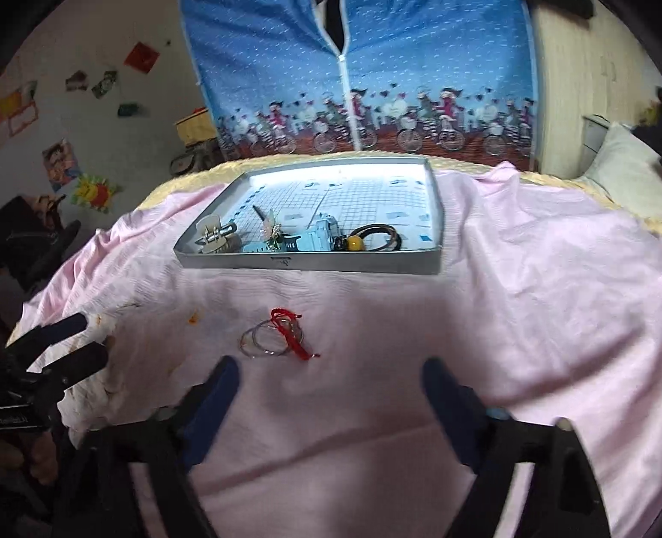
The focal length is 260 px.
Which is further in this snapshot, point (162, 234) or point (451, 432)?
point (162, 234)

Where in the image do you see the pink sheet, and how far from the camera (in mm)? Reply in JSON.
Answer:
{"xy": [507, 312], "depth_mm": 185}

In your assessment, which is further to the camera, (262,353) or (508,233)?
(508,233)

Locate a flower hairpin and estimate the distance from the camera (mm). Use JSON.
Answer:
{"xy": [271, 230], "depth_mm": 291}

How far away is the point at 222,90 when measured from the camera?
101.5 centimetres

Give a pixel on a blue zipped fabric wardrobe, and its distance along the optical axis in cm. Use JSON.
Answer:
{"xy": [357, 76], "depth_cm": 82.3}

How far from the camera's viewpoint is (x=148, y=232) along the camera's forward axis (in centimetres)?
39.4

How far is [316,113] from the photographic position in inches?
38.75

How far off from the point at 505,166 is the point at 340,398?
399 mm

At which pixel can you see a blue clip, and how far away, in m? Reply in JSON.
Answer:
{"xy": [319, 239], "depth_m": 0.259}

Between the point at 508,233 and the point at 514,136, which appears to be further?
the point at 514,136

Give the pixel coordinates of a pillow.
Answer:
[623,170]

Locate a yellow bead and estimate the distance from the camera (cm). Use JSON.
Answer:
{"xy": [357, 243], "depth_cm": 26.5}

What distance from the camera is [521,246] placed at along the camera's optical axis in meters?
0.219

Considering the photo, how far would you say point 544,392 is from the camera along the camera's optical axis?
124 mm

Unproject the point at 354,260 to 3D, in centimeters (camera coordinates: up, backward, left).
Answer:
(0.8, -25.6, -2.3)

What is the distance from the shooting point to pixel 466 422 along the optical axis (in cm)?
6.4

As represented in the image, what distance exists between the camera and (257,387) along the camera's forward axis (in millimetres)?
171

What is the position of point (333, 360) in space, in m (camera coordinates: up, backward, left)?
(-0.067, -0.187, -0.002)

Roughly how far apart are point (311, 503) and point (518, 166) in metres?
1.248

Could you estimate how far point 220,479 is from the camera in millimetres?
116

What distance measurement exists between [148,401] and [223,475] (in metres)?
0.089
